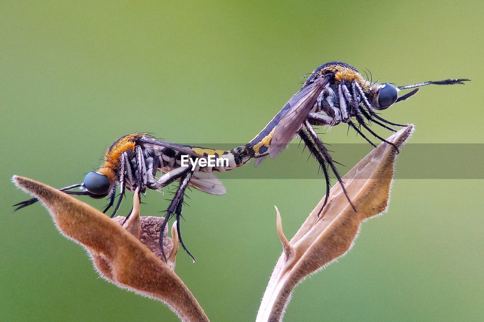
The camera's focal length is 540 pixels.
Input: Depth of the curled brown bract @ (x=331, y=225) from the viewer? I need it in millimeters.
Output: 22 mm
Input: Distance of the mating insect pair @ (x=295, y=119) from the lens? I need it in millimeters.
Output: 29 mm
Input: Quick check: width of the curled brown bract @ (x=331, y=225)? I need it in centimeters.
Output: 0.3 cm
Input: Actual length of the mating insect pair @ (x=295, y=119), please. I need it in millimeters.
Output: 25 mm
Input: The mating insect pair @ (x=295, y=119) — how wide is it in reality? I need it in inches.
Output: 0.2 in
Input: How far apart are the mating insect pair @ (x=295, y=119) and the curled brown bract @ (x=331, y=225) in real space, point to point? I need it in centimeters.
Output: 0.8 cm
